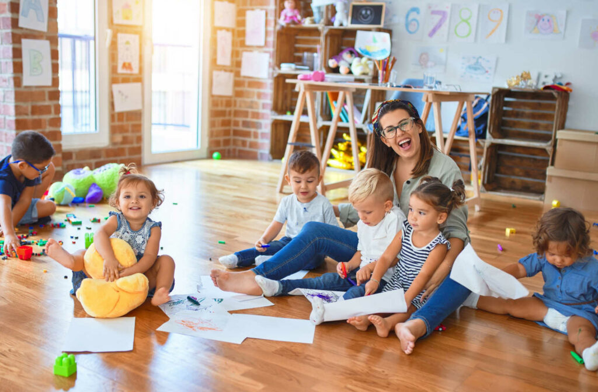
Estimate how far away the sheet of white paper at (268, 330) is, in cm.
179.1
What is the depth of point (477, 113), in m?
4.418
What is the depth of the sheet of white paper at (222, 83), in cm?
541.4
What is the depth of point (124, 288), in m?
1.789
